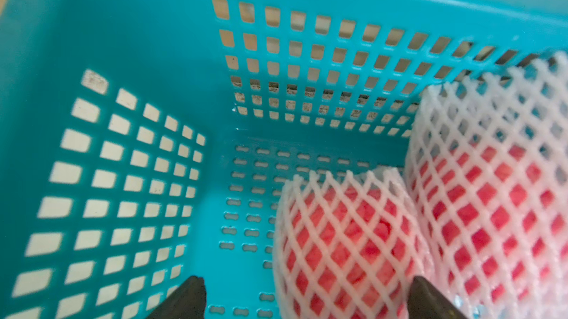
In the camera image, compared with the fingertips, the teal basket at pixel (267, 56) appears higher.
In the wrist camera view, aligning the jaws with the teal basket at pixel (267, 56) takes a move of 2.0 cm left and 7.5 cm up.
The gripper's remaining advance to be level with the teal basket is 6.4 cm.
